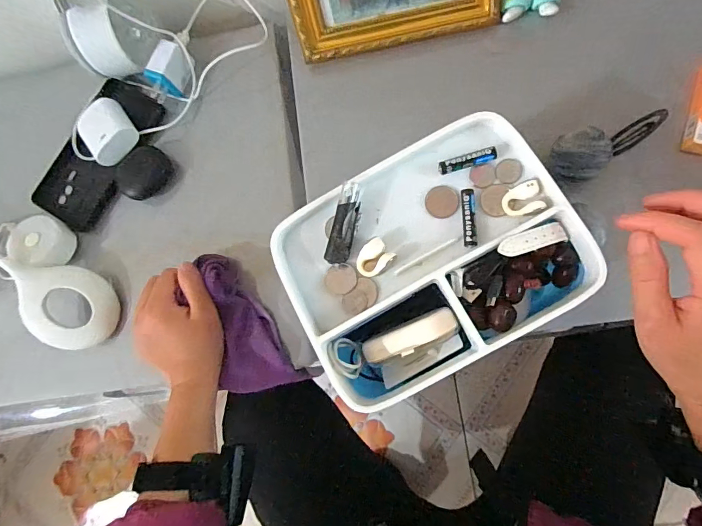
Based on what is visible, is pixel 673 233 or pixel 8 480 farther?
pixel 8 480

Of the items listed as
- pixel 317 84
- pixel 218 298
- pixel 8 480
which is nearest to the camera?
pixel 218 298

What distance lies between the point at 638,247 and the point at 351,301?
7.71 inches

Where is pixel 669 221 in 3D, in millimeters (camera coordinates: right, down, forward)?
(198, -26, 243)

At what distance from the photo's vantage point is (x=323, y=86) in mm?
447

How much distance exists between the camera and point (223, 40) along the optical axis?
18.94 inches

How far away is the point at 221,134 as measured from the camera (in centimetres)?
46.3

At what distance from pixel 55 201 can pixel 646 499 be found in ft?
2.482

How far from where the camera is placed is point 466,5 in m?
0.405

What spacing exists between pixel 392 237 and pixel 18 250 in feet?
1.283

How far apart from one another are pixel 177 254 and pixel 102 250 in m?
0.092

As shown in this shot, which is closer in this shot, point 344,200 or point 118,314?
point 344,200

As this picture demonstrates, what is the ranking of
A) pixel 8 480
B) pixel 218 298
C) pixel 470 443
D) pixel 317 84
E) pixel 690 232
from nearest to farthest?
1. pixel 690 232
2. pixel 218 298
3. pixel 317 84
4. pixel 470 443
5. pixel 8 480

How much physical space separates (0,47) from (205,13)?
258mm

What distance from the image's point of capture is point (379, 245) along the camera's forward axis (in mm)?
300

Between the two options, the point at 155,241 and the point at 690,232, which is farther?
the point at 155,241

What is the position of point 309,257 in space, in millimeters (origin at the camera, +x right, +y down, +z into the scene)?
(-31, -4, 317)

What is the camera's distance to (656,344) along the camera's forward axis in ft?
0.843

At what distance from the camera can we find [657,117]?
36.5 centimetres

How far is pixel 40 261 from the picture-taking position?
0.445 meters

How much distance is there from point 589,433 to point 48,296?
645mm

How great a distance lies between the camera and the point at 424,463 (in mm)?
784

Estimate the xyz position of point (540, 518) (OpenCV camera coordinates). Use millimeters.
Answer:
(165, 220, 344)
